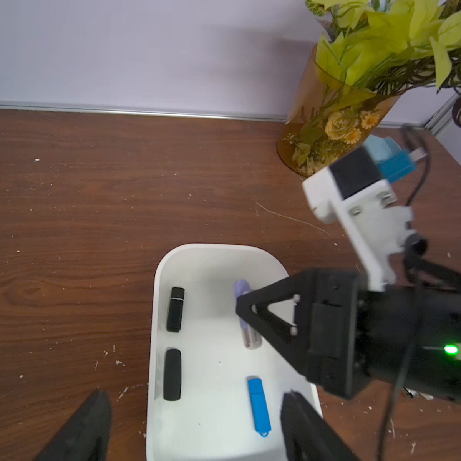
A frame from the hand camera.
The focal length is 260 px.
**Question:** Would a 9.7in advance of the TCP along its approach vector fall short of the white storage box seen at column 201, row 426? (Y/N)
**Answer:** N

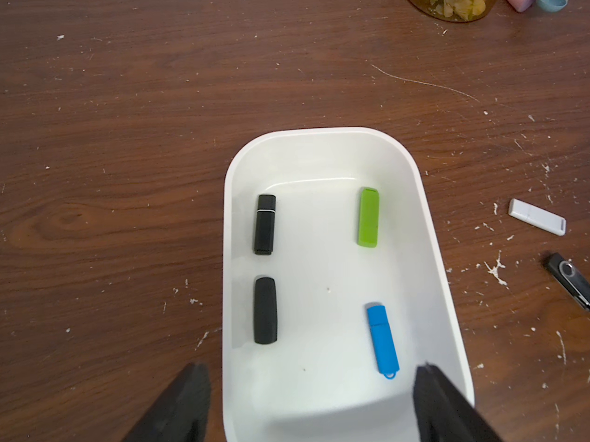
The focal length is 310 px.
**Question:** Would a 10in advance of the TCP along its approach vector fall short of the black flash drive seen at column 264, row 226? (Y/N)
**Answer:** N

